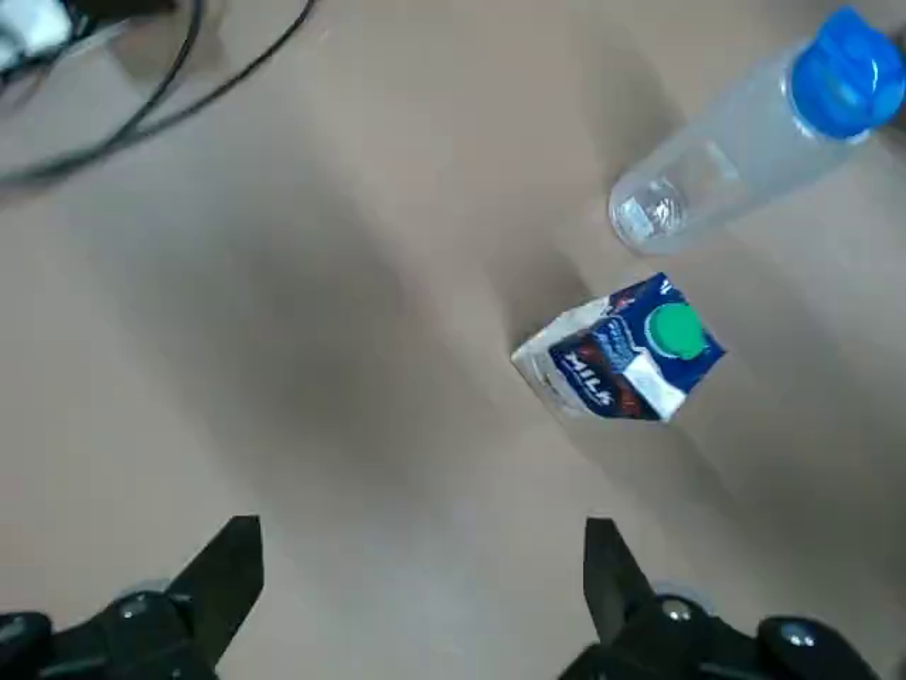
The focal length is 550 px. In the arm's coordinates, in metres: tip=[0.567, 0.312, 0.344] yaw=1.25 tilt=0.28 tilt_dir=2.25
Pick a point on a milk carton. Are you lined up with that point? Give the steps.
Milk carton: pixel (619, 350)
Going straight down, the gripper lands at: (394, 446)
Offset right in the picture ~ 0.130 m
Offset up in the picture ~ 0.068 m
Picture right, in the arm's axes = (cos(yaw), sin(yaw)) = (cos(1.25), sin(1.25)) = (0.315, 0.949)
Picture up, in the arm's axes = (-sin(yaw), cos(yaw)) = (-0.949, 0.315)
Move = offset right * picture right + offset up * picture up = 0.130 * (0.315, 0.949) + 0.068 * (-0.949, 0.315) = (-0.024, 0.145) m
Target = tip + move = (0.567, 0.312) + (-0.024, 0.145) = (0.543, 0.457) m
Distance to move = sqrt((-0.024)**2 + 0.145**2) = 0.147 m
Lined up (within 0.02 m)? 0.147 >= 0.02, so no
